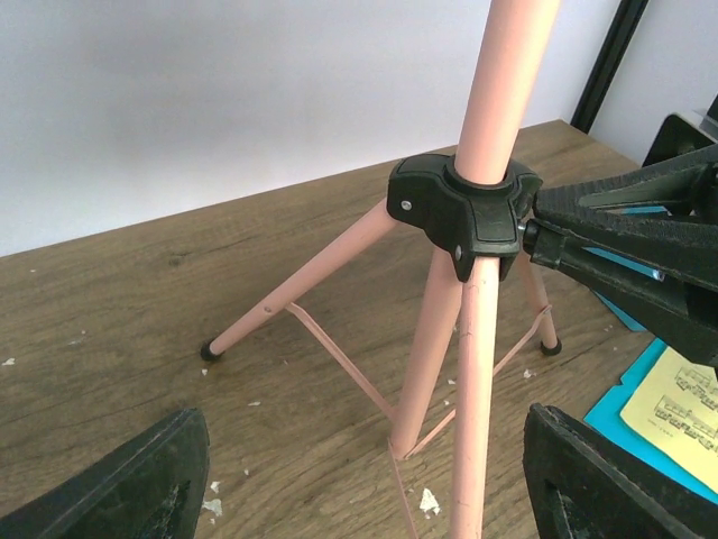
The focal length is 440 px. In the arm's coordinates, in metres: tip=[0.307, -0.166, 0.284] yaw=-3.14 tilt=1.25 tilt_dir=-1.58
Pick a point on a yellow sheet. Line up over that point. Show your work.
Yellow sheet: pixel (671, 409)
Spot straight below the gripper: below the image
Gap right in the image: about 0.299 m
Gap up in the image: about 0.164 m
Image right, in the arm's axes = (cos(yaw), sin(yaw)) = (cos(-3.14), sin(-3.14)) = (-1.000, -0.002)
Image up, in the arm's axes = (-sin(yaw), cos(yaw)) = (0.002, -1.000)
Move = gap right * image right + gap up * image up = 0.299 * (-1.000, -0.002) + 0.164 * (0.002, -1.000) = (-0.299, -0.165) m
Goal = tip + move = (0.307, -0.166) + (-0.299, -0.165) = (0.008, -0.331) m
Distance to move = sqrt((-0.299)^2 + (-0.165)^2) = 0.342 m
Lined up before the move (within 0.02 m)? 0.342 >= 0.02, so no
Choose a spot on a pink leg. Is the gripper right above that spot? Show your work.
Pink leg: pixel (442, 294)
Spot straight below the gripper: below the image
Gap right in the image: about 0.040 m
Gap up in the image: about 0.100 m
Image right, in the arm's axes = (cos(yaw), sin(yaw)) = (cos(-3.14), sin(-3.14)) = (-1.000, -0.002)
Image up, in the arm's axes = (-sin(yaw), cos(yaw)) = (0.002, -1.000)
Move = gap right * image right + gap up * image up = 0.040 * (-1.000, -0.002) + 0.100 * (0.002, -1.000) = (-0.040, -0.100) m
Goal = tip + move = (0.307, -0.166) + (-0.040, -0.100) = (0.267, -0.266) m
Distance to move = sqrt((-0.040)^2 + (-0.100)^2) = 0.108 m
Lined up (within 0.02 m)? 0.108 >= 0.02, so no
